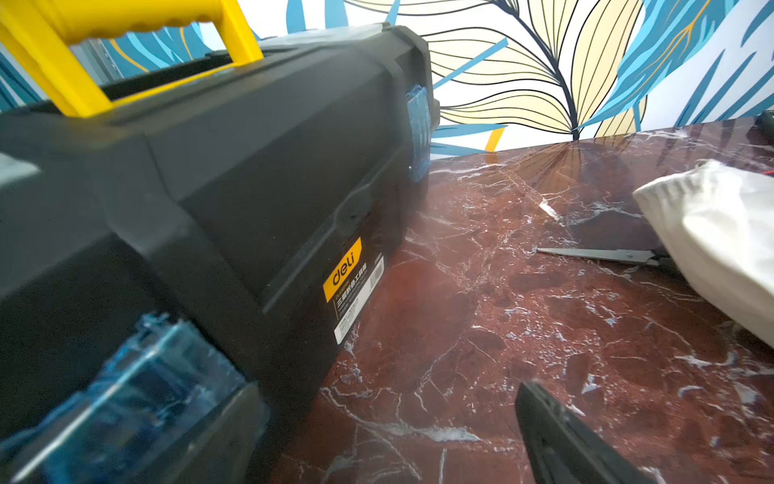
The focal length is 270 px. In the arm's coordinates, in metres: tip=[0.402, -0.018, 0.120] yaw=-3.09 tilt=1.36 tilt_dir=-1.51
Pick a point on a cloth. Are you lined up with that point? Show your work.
Cloth: at (708, 209)
Going straight down, the gripper lands at: (400, 481)
Offset right in the image ~ 0.187 m
Offset up in the image ~ 0.088 m
Image right, in the arm's axes = (cos(yaw), sin(yaw)) = (cos(-3.09), sin(-3.09)) = (-0.999, -0.052)
Image up, in the arm's axes = (-sin(yaw), cos(yaw)) = (0.052, -0.999)
Move = offset right * image right + offset up * image up = 0.187 * (-0.999, -0.052) + 0.088 * (0.052, -0.999) = (-0.182, -0.098) m
Goal = tip + move = (0.402, -0.018) + (-0.182, -0.098) = (0.220, -0.116) m
Length of the move = sqrt((-0.182)**2 + (-0.098)**2) = 0.207 m
Lined up (within 0.02 m)? 0.207 >= 0.02, so no
